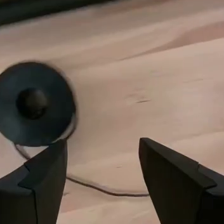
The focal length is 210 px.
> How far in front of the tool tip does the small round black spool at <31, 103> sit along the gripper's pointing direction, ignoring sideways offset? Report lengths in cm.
About 7.7 cm.
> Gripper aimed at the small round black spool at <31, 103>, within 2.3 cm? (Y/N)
N.
